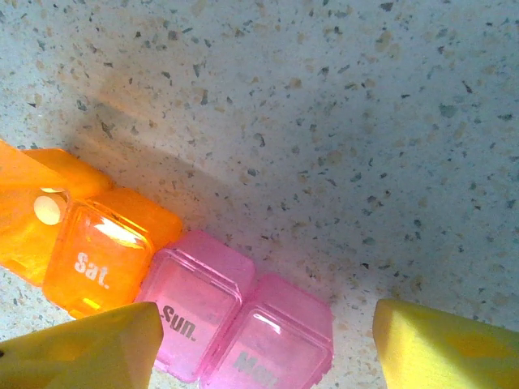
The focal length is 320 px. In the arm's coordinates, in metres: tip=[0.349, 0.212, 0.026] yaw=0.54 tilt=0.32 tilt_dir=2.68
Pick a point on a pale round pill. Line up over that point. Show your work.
Pale round pill: pixel (49, 209)
Spot straight below the gripper: (265, 315)
Offset right in the picture ≈ -0.074 m
Offset up in the picture ≈ 0.029 m
Picture right, in the arm's axes = (cos(yaw), sin(yaw)) = (cos(0.54), sin(0.54)) = (0.858, 0.514)
Picture up, in the arm's axes = (-sin(yaw), cos(yaw)) = (-0.514, 0.858)
Move = offset right * picture right + offset up * picture up = -0.074 * (0.858, 0.514) + 0.029 * (-0.514, 0.858) = (-0.078, -0.013) m
Target = tip + move = (0.349, 0.212) + (-0.078, -0.013) = (0.271, 0.199) m
Length of the move = sqrt((-0.078)^2 + (-0.013)^2) = 0.079 m
Lined up already (within 0.02 m)? 0.079 >= 0.02, so no
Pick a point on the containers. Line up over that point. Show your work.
Containers: pixel (187, 301)
Spot straight below the gripper: (265, 315)
Offset right in the picture ≈ -0.022 m
Offset up in the picture ≈ 0.005 m
Picture right, in the arm's axes = (cos(yaw), sin(yaw)) = (cos(0.54), sin(0.54)) = (0.858, 0.514)
Picture up, in the arm's axes = (-sin(yaw), cos(yaw)) = (-0.514, 0.858)
Move = offset right * picture right + offset up * picture up = -0.022 * (0.858, 0.514) + 0.005 * (-0.514, 0.858) = (-0.021, -0.007) m
Target = tip + move = (0.349, 0.212) + (-0.021, -0.007) = (0.328, 0.205) m
Length of the move = sqrt((-0.021)^2 + (-0.007)^2) = 0.022 m
Lined up already (within 0.02 m)? 0.022 >= 0.02, so no
